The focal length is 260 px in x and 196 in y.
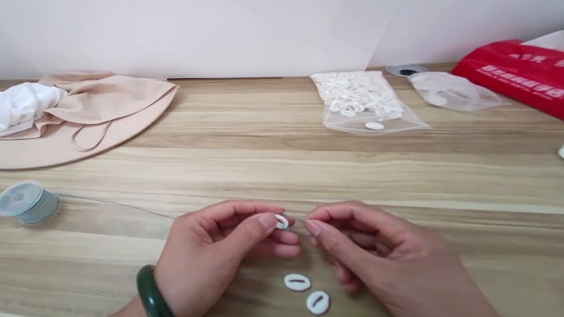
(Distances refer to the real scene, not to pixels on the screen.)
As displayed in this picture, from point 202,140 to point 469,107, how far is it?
0.358 m

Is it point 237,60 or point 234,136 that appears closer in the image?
point 234,136

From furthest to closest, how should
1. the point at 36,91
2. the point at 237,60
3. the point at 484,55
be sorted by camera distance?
the point at 237,60 → the point at 484,55 → the point at 36,91

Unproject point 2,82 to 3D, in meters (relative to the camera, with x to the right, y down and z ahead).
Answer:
(-0.655, -0.218, 0.417)

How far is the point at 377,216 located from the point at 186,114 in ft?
0.912

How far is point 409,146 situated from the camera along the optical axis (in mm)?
388

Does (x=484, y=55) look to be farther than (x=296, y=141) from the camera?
Yes

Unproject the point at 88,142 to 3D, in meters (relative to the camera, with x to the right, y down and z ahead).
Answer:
(-0.272, -0.020, 0.317)

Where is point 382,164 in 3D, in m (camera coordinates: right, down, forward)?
(0.108, 0.003, 0.364)

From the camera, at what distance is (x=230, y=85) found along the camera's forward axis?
0.427m

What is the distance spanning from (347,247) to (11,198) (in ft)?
1.036

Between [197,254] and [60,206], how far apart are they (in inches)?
7.88

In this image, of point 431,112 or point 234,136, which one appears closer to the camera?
point 234,136

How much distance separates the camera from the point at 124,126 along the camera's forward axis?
34.3 cm

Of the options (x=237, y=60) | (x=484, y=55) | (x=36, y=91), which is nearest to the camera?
(x=36, y=91)

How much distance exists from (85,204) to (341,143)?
32.7 cm

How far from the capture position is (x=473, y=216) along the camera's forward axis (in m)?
0.337

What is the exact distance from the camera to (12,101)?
27.4 centimetres

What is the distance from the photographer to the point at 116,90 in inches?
14.24

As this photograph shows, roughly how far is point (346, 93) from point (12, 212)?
1.507 ft

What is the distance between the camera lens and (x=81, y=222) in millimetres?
260

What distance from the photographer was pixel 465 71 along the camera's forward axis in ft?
1.533

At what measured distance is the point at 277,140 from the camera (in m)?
0.367
